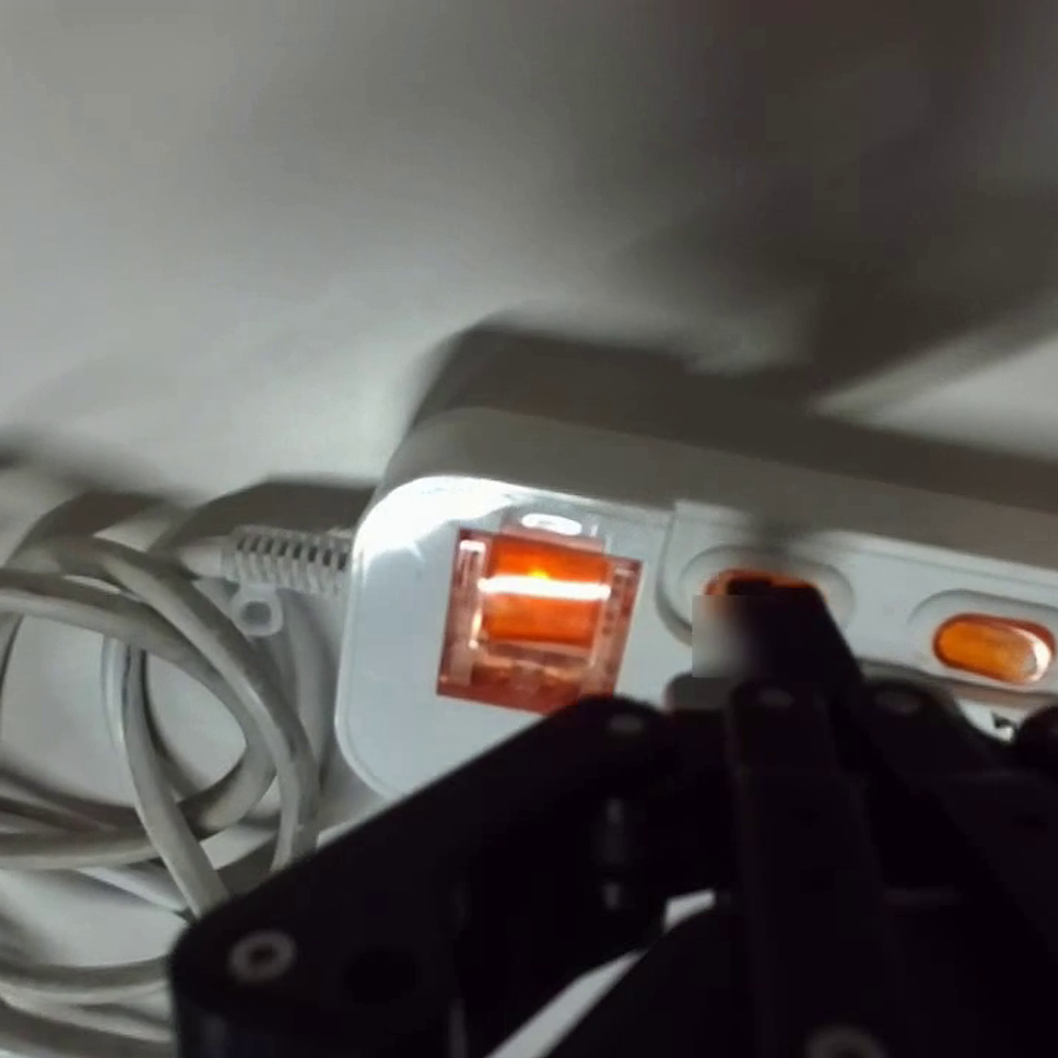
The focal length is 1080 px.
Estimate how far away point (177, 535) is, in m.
0.228
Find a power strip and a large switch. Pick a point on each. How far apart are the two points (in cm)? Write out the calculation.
Power strip: pixel (886, 517), depth ≈ 19.3 cm
Large switch: pixel (541, 617), depth ≈ 19.0 cm
Offset across the image ≈ 6.4 cm
Depth offset = 19.3 − 19.0 = 0.3 cm
Total distance = √(offset across the image² + depth offset²) = √(6.4² + 0.3²) = 6.4 cm
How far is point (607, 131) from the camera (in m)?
0.193
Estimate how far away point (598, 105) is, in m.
0.191
